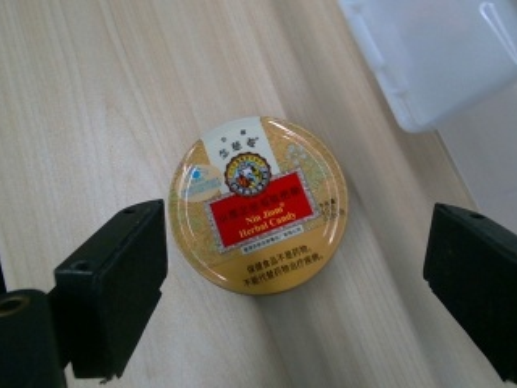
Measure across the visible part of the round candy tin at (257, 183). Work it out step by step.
Physical size ~ 6.9 cm
Opposite edges: (257, 117), (257, 293)
Size in the image = 293 - 117 = 176 px
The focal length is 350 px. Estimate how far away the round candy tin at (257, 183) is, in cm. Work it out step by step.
Distance from the camera = focal length * physical size / size in the image = 350 * 6.9 / 176 = 13.7 cm
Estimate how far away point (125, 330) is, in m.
0.072
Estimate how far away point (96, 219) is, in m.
0.162
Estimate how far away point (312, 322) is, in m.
0.149
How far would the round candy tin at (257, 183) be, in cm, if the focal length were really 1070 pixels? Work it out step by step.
Distance from the camera = focal length * physical size / size in the image = 1070 * 6.9 / 176 = 41.9 cm
